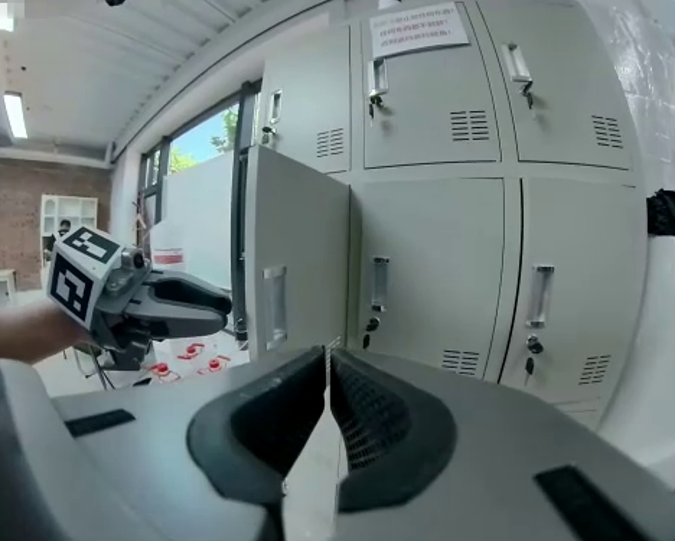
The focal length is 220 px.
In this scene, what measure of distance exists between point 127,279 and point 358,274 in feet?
1.273

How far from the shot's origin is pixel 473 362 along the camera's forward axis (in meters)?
0.383

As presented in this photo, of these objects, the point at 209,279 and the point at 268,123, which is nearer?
the point at 268,123

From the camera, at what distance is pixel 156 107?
1.658 m

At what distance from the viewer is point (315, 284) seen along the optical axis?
363 millimetres

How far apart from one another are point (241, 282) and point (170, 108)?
6.816 ft

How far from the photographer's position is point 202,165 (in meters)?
1.869

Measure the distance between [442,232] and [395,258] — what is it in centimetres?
10.0

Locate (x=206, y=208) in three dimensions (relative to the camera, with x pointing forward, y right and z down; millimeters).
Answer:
(1896, -1298, -590)

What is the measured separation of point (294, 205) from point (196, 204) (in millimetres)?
2278

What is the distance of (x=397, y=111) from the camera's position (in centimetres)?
37.4

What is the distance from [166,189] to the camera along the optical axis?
7.504ft

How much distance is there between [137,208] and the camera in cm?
275.0

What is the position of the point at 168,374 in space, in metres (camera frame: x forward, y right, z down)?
(1.072, -1.002, 0.662)

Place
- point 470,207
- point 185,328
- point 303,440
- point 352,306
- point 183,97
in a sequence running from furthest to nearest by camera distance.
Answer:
point 183,97
point 352,306
point 470,207
point 185,328
point 303,440

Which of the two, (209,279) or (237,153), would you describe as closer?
(237,153)

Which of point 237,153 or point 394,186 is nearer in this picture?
point 394,186

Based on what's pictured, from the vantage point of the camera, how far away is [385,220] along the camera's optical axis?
0.419 meters

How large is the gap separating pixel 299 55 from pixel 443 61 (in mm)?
404

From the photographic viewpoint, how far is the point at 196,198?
6.440 ft

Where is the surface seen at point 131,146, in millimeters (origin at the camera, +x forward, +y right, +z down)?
(2257, -3236, -1840)

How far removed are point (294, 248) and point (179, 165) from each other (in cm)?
297.8

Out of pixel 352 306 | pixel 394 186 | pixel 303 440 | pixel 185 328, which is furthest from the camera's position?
pixel 352 306
